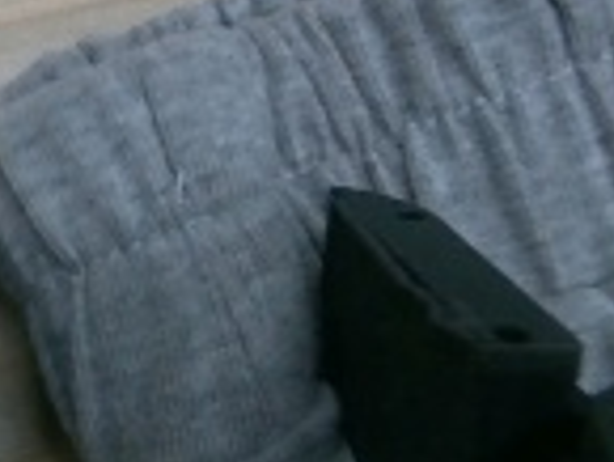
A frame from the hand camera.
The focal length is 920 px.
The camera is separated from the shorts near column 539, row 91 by 14 centimeters.
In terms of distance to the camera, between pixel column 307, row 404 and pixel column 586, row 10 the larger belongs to pixel column 586, row 10.
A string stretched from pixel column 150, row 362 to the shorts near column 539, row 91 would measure 8 centimeters.
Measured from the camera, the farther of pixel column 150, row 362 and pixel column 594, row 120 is pixel column 594, row 120.
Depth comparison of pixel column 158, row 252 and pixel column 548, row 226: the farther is pixel column 548, row 226.
